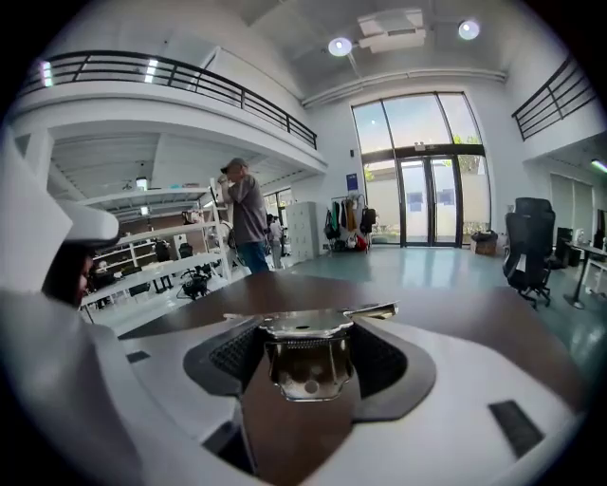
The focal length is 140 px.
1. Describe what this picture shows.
A fisheye view over a dark brown tabletop and a gripper shows a bright, high-ceilinged workspace with a person in a cap standing on the left, white shelving, tall glass doors and an office chair.
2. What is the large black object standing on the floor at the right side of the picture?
It is a black office chair.
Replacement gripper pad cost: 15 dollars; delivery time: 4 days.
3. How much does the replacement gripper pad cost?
15 dollars
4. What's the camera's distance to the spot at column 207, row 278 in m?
1.79 meters
